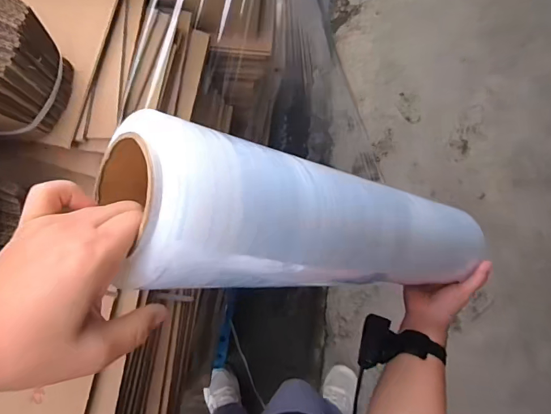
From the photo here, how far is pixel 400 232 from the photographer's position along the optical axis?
1.310 feet

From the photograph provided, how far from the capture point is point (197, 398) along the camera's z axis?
1200 millimetres

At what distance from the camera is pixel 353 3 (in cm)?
145.0

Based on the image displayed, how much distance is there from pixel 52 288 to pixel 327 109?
1.238 metres

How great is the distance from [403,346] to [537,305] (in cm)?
95.7

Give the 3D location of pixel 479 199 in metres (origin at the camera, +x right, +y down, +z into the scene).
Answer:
(0.645, -0.023, 1.305)

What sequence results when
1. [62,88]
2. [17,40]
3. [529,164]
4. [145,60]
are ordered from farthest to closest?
[529,164] > [145,60] > [62,88] > [17,40]

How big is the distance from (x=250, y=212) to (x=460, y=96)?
1275 millimetres

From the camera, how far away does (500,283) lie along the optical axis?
1285 mm

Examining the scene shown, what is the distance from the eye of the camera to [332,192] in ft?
1.077

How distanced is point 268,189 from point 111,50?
0.299 meters

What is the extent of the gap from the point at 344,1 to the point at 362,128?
489 millimetres

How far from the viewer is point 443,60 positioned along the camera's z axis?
1358 mm

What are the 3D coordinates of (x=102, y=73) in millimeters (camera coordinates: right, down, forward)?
(-193, -148, 449)

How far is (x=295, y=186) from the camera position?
30.1cm

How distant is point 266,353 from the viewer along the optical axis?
1.226m

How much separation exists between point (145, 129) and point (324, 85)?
1.155m

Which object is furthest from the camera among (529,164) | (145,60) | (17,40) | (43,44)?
(529,164)

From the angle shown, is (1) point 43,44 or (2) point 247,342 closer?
(1) point 43,44

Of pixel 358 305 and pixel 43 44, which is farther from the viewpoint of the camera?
pixel 358 305

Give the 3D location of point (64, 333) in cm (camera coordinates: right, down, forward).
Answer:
(-10.5, 6.3, 19.6)

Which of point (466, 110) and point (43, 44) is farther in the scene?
point (466, 110)

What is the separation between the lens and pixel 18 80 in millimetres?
347
